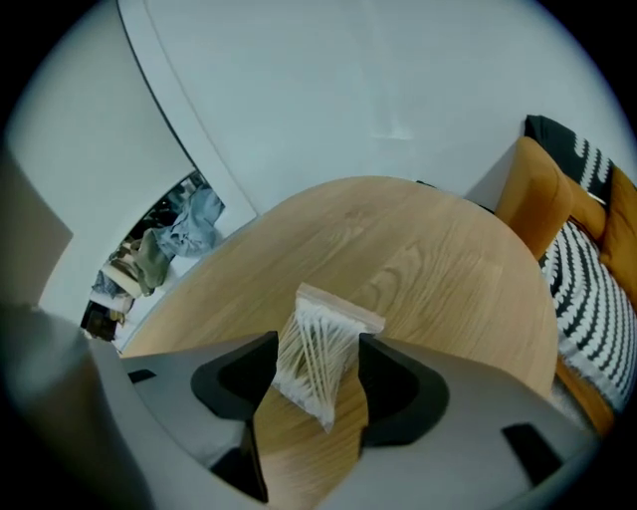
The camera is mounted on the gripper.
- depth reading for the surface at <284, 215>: 29 centimeters.
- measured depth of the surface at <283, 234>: 25 centimeters.
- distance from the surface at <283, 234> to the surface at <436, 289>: 22 centimeters.
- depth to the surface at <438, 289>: 12 centimeters.
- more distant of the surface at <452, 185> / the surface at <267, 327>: The surface at <452, 185>.
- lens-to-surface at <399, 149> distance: 79 centimeters.
